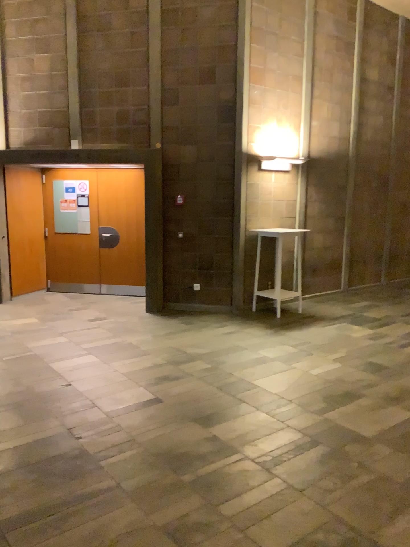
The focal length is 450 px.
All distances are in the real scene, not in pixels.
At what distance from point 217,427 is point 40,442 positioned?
45.2 inches

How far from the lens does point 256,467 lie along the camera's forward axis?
2621 millimetres

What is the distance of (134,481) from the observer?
2.48m

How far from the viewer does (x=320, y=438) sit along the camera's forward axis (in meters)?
2.96

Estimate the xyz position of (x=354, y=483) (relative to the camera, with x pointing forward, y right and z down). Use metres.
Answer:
(2.50, 0.83, 1.19)

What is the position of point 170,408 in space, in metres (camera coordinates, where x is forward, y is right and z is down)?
(3.37, -0.25, 1.04)

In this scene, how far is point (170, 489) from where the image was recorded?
2.41m

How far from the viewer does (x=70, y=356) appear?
14.6ft

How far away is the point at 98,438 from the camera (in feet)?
9.57

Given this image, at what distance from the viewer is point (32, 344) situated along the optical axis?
4812 mm

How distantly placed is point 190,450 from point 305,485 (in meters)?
0.72

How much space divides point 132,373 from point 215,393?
2.70 ft

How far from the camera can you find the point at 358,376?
4.02 meters

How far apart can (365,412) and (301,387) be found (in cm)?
59

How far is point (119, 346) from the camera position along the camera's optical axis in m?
4.77

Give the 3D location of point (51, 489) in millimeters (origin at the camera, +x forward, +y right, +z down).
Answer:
(2398, -810, 1174)
